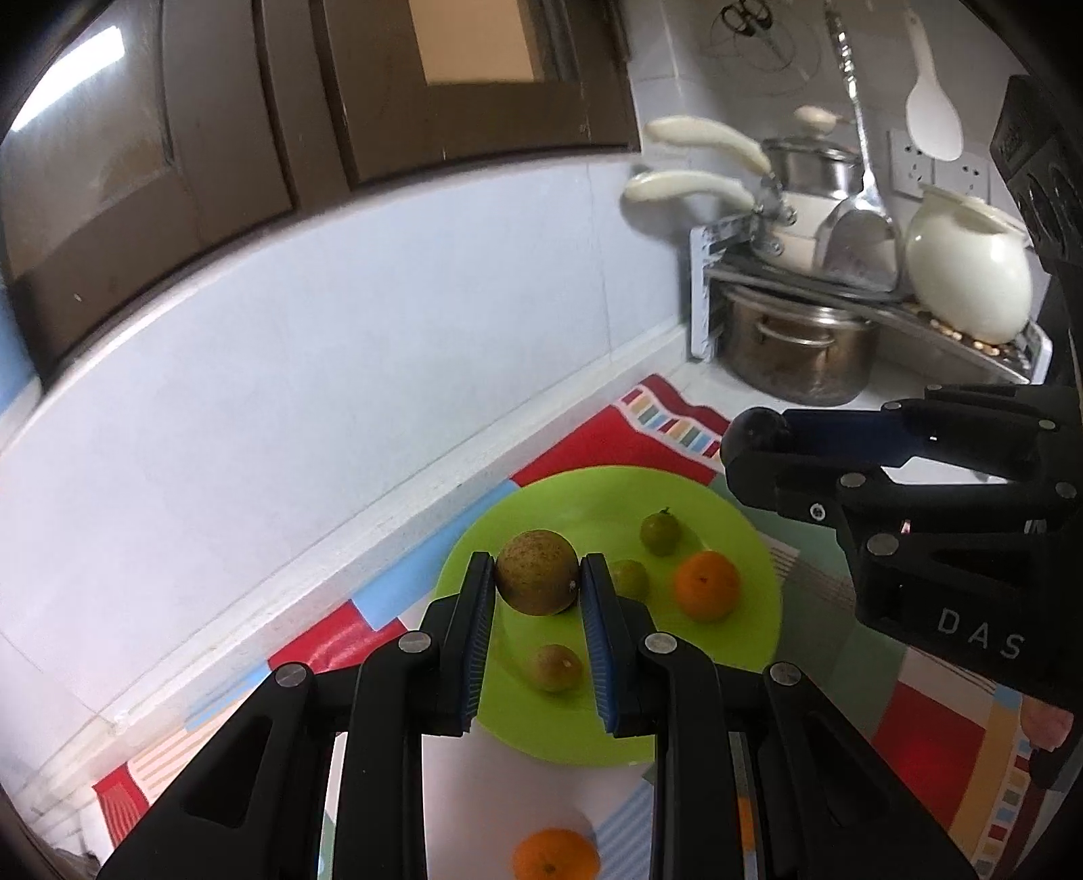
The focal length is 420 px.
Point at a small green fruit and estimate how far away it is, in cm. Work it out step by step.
Position in the image: (660, 533)
Opposite edges: (646, 548), (676, 518)
Size in the image = √((676 − 646)² + (548 − 518)²) = 42 px
Real size ≈ 2.8 cm
Distance from the camera = focal length × real size ÷ size in the image = 420 × 2.8 ÷ 42 = 28.0 cm
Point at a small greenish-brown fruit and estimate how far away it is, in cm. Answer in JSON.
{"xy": [554, 665], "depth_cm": 19.9}
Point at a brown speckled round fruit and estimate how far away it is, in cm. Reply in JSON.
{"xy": [537, 571], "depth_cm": 10.7}
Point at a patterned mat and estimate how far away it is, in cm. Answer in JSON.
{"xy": [648, 434], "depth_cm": 36.9}
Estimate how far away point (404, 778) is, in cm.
4.5
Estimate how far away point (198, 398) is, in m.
0.167
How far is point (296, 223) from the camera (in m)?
0.210
